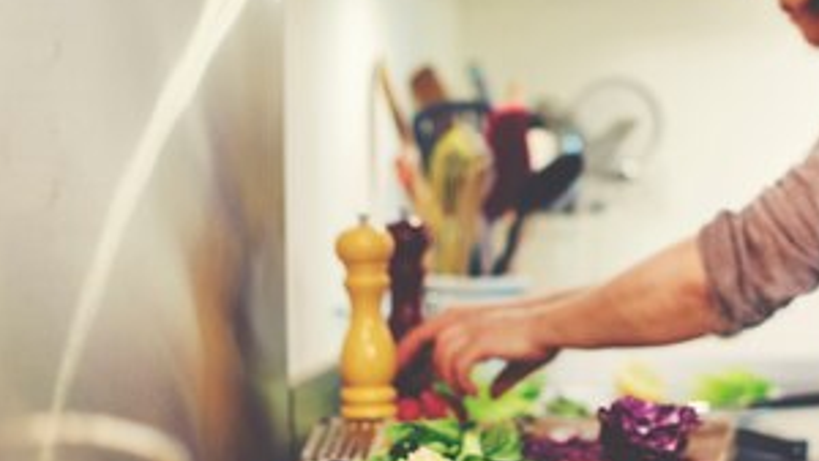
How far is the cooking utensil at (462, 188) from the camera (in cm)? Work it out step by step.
Endpoints: (459, 119), (459, 276)
True size ≈ 26.4 cm
Size in pixels = 276 - 119 = 157 px
Focal length ≈ 1930 px
Distance from the camera = focal length × true size / size in pixels = 1930 × 26.4 / 157 = 324.5 cm
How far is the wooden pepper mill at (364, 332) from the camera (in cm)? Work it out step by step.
Endpoints: (363, 219), (368, 421)
True size ≈ 21.0 cm
Size in pixels = √((368 - 363)² + (421 - 219)²) = 202 px
Distance from the camera = focal length × true size / size in pixels = 1930 × 21.0 / 202 = 200.6 cm
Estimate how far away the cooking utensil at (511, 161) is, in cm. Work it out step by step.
Endpoints: (508, 105), (508, 214)
True size ≈ 19.1 cm
Size in pixels = 214 - 105 = 109 px
Distance from the camera = focal length × true size / size in pixels = 1930 × 19.1 / 109 = 338.2 cm
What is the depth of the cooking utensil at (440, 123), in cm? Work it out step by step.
Endpoints: (418, 150), (487, 103)
True size ≈ 14.2 cm
Size in pixels = √((487 - 418)² + (150 - 103)²) = 83 px
Distance from the camera = focal length × true size / size in pixels = 1930 × 14.2 / 83 = 330.2 cm
